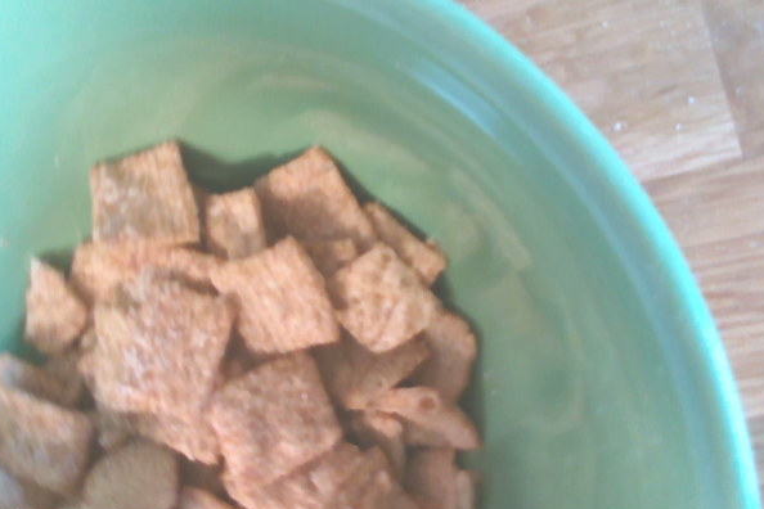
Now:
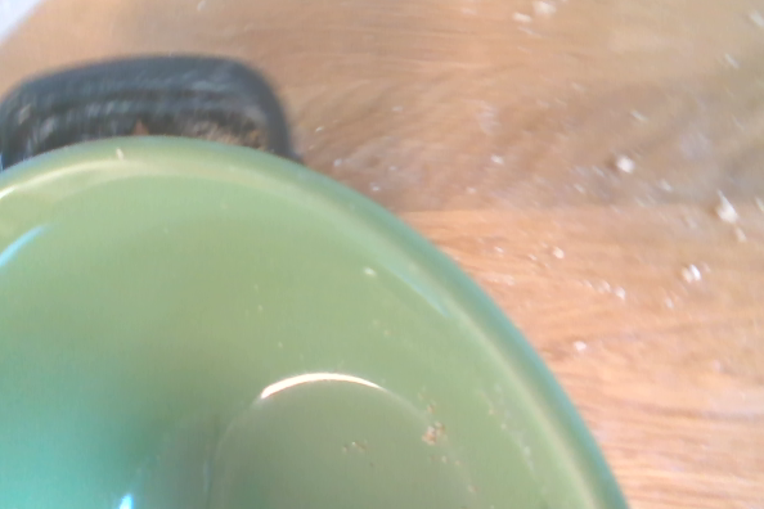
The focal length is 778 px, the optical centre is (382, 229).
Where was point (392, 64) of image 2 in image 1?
out of view
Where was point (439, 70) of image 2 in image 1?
out of view
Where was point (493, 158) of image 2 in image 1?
out of view
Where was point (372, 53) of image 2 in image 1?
out of view
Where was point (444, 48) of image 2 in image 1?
out of view
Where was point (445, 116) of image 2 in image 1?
out of view
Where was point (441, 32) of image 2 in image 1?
out of view
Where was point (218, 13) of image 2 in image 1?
out of view
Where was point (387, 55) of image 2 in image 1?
out of view
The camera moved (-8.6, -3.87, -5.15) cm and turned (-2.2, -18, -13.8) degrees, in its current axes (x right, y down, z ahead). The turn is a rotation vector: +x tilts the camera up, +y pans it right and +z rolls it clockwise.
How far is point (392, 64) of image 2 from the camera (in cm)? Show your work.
In image 1: out of view, so can't triangulate
Depth by eye ~ 27.1 cm
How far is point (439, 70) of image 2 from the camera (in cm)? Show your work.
In image 1: out of view, so can't triangulate
Depth by eye ~ 26.5 cm
